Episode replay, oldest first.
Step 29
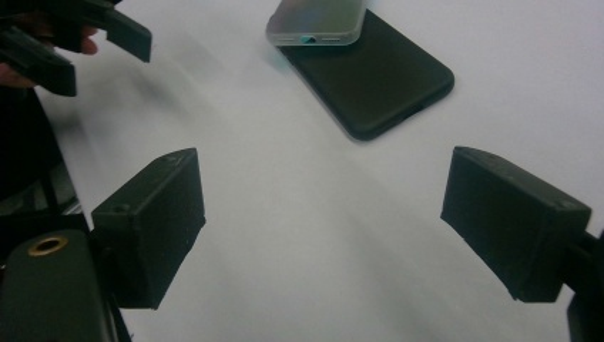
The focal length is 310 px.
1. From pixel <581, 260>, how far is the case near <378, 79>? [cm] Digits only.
16.5
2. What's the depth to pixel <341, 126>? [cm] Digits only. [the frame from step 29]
21.0
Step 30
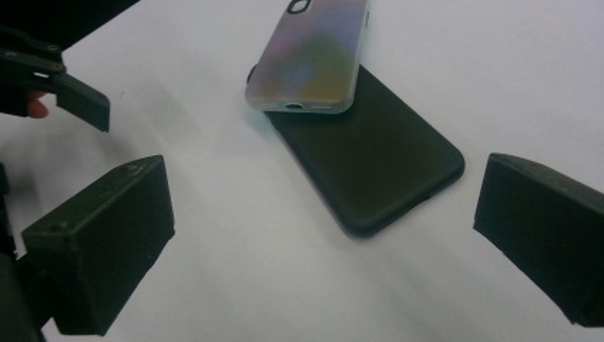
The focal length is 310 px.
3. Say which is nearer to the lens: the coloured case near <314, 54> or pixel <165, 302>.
pixel <165, 302>
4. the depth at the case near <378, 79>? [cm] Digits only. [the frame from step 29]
20.9
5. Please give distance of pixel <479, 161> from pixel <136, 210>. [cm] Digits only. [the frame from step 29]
8.7
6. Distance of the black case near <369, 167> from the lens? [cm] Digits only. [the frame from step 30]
17.8
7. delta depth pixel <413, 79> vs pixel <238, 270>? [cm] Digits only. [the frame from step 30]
3.8
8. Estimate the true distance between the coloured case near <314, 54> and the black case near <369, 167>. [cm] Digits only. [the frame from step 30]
9.9
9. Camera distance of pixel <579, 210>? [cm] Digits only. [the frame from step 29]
6.4
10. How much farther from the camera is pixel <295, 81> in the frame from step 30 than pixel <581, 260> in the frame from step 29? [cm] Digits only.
14.5
